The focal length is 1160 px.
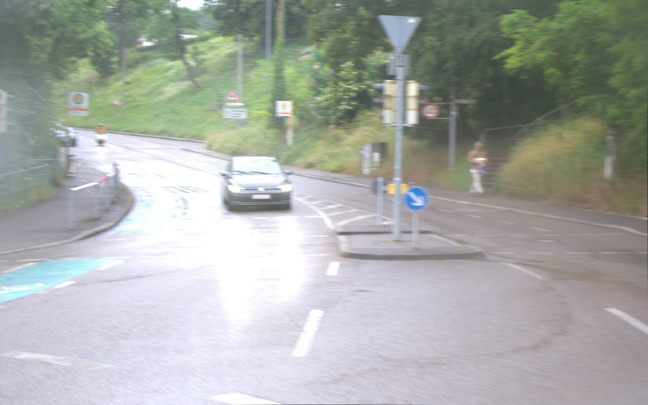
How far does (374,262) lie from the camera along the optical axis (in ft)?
58.0

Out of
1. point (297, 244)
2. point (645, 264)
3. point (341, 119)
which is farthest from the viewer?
point (341, 119)

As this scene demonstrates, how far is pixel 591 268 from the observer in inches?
681

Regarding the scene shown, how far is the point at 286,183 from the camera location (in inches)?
1241

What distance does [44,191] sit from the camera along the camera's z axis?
33235 millimetres

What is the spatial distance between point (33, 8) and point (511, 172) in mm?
16188

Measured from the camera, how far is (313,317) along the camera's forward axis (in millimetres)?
11707

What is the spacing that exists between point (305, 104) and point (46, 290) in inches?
2121

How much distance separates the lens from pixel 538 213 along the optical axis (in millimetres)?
30179

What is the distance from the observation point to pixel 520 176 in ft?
121

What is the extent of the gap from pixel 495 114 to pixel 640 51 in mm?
18299

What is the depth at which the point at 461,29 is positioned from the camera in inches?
1674

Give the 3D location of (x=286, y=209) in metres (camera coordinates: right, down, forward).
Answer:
(-0.93, 0.27, 30.13)

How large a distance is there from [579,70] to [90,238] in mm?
15455

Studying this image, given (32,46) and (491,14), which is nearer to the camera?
(32,46)

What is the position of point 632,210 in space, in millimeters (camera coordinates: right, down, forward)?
(8138, 316, 30242)

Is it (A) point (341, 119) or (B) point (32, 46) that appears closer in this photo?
(B) point (32, 46)

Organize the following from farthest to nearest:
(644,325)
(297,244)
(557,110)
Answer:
(557,110)
(297,244)
(644,325)

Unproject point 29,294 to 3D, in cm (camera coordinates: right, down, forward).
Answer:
(-372, 122, 1472)

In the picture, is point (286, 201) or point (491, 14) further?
point (491, 14)

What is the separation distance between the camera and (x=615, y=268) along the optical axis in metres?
17.3

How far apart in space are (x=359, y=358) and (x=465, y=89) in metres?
37.8

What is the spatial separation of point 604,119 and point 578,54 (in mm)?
4615
